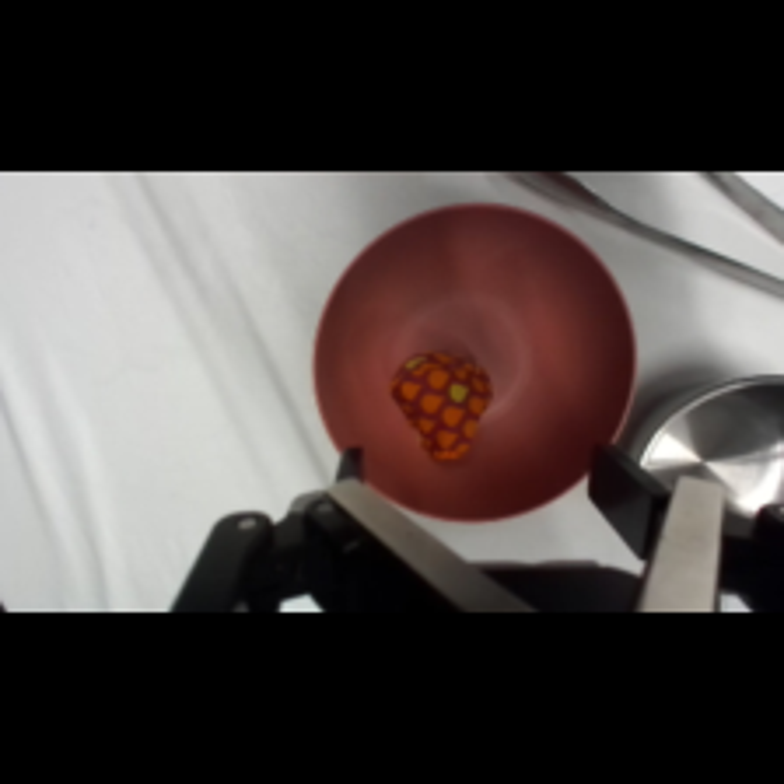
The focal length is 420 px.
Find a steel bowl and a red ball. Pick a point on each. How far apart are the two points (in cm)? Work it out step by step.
Steel bowl: at (719, 446), depth: about 27.8 cm
Red ball: at (442, 404), depth: about 27.7 cm
Difference in the image plane: about 18.4 cm
Depth difference = 27.8 - 27.7 = 0.1 cm
Straight-line distance = sqrt(difference in the image plane^2 + depth difference^2) = sqrt(18.4^2 + 0.1^2) = 18.4 cm
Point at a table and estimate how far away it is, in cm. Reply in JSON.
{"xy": [159, 351], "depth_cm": 30.8}
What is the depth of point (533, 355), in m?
0.279
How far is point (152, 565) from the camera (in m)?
0.342
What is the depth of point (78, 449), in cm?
32.9
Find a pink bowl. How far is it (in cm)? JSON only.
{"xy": [474, 358], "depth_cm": 28.5}
